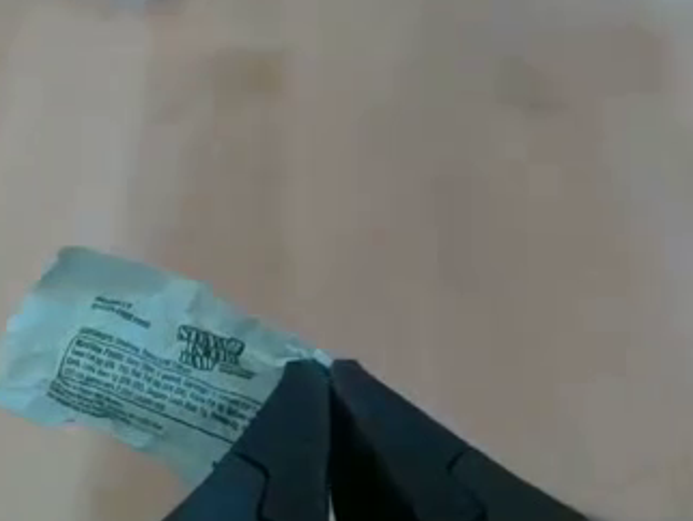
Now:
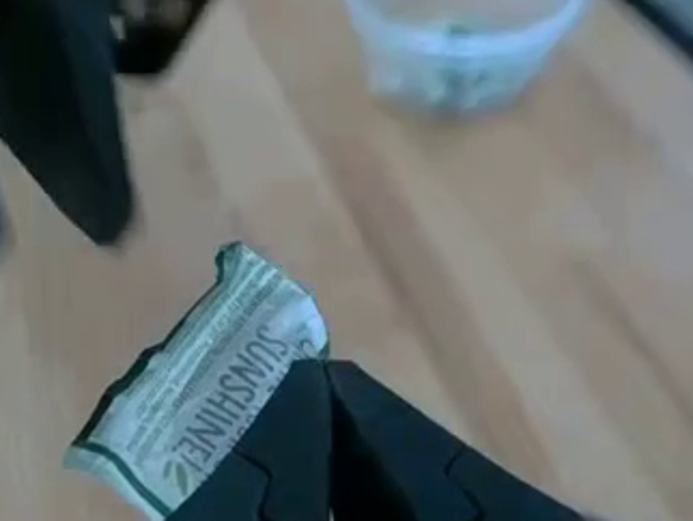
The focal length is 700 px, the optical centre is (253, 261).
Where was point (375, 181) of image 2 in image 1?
out of view
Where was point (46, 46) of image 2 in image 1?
out of view
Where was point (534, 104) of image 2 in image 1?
out of view
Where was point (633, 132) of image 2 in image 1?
out of view
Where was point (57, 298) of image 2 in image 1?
[466, 130]
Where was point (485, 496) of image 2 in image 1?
on the gripper
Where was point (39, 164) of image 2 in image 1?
moved
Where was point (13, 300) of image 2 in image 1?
[411, 114]
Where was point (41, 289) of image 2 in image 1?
[447, 114]
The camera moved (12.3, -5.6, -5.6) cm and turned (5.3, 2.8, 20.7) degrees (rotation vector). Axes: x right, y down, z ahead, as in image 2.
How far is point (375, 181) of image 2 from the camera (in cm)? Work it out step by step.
Same point in image 1: out of view, so can't triangulate
Depth ≈ 30.6 cm
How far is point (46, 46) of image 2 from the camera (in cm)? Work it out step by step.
Same point in image 1: out of view, so can't triangulate
Depth ≈ 15.0 cm
